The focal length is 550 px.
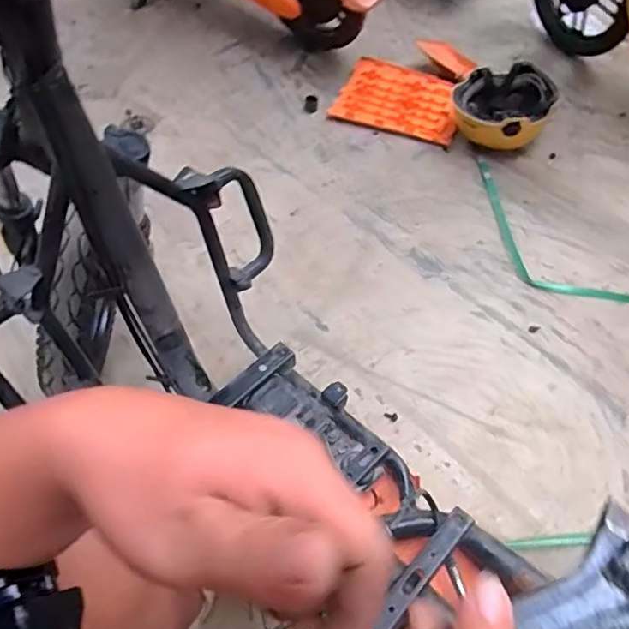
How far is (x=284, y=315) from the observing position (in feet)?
3.582

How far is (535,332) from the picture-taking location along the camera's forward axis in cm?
110.2

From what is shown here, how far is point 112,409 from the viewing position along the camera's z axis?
21.9cm

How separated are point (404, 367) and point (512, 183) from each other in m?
0.595

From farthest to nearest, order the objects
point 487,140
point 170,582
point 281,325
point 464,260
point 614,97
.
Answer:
point 614,97
point 487,140
point 464,260
point 281,325
point 170,582

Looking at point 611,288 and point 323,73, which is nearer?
point 611,288

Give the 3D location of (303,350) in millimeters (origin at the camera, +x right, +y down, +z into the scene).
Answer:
(-20, 68, 1040)

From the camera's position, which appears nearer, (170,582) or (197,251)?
(170,582)

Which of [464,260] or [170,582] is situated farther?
[464,260]

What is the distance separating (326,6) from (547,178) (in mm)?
744

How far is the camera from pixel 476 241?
122.2 centimetres

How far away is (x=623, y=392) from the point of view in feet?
3.344

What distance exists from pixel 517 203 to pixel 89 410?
1.249 m

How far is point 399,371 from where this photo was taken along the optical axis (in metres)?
1.037

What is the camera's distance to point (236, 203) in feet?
3.803

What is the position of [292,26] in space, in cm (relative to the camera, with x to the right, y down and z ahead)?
(-6.1, -80.5, 156.6)

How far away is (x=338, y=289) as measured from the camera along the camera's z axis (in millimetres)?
1112

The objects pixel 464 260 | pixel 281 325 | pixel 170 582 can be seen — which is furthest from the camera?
pixel 464 260

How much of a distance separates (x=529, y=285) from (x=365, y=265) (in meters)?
0.347

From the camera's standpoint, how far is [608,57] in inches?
66.24

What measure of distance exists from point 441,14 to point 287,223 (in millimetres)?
1078

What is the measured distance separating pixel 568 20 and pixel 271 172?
1.076 meters

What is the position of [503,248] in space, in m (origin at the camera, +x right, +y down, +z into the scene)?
(0.415, -0.146, 1.214)
